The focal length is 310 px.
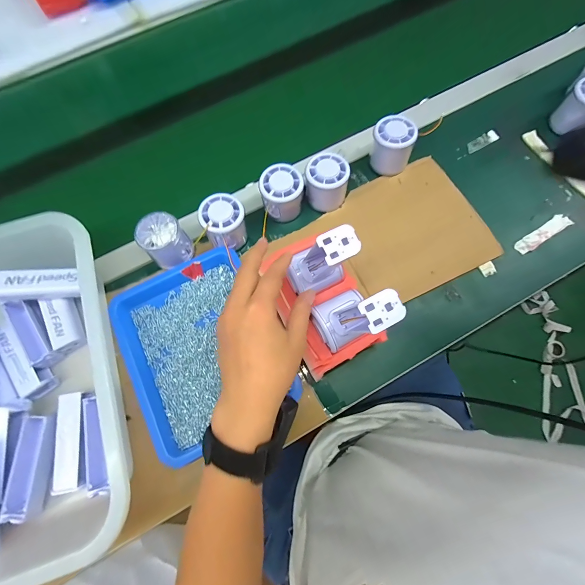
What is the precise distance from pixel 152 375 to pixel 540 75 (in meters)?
0.868

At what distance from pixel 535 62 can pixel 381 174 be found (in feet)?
1.334

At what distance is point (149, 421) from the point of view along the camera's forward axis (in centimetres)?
34.9

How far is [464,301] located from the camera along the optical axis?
40.6cm

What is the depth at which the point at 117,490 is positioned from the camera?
27.8 cm

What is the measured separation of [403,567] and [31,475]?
1.256ft

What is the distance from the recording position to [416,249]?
0.420m

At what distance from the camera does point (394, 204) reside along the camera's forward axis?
0.437 m

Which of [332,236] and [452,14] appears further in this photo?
[452,14]

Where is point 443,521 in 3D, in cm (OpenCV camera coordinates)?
(12.1, 18.4, 24.8)

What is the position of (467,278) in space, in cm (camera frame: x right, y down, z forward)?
(23.2, -1.8, 41.0)

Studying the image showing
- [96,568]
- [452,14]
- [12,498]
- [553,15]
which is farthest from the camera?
[452,14]

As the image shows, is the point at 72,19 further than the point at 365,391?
Yes

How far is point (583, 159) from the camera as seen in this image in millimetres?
196

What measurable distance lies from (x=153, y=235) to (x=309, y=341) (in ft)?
0.765

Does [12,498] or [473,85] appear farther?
[473,85]

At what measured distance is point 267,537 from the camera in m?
0.485

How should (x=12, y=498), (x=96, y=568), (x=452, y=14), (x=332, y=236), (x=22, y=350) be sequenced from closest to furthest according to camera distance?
(x=332, y=236), (x=12, y=498), (x=22, y=350), (x=96, y=568), (x=452, y=14)

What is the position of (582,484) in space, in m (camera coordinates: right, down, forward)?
(0.216, 0.143, 0.230)

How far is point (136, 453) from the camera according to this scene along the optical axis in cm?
36.5

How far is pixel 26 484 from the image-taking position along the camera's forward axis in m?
0.334

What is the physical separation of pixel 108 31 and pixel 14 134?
1.121 feet

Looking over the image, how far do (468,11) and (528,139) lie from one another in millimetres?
533
